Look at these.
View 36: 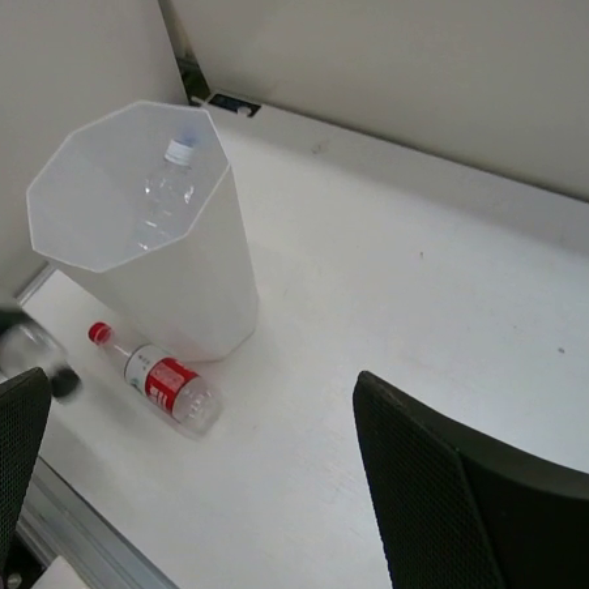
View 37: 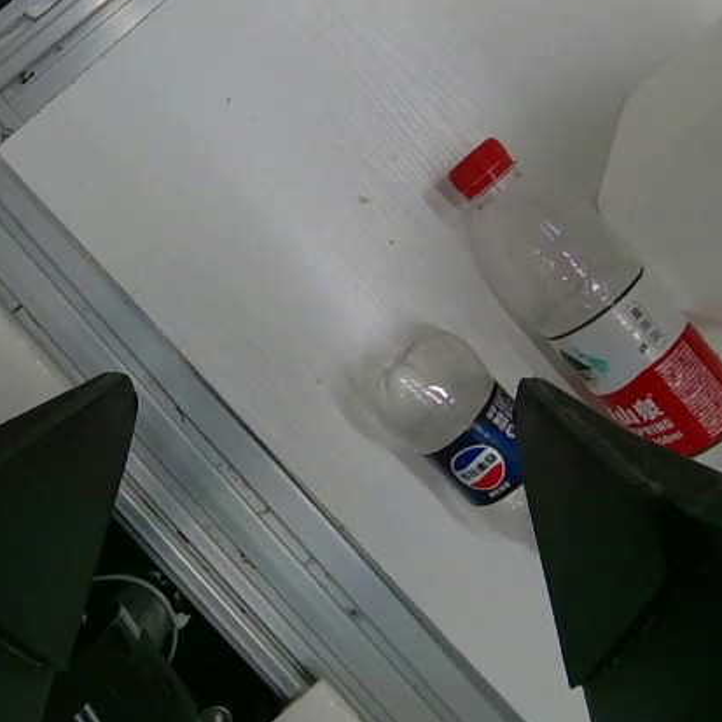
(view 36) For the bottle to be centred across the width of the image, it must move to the right.
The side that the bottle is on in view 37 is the right.
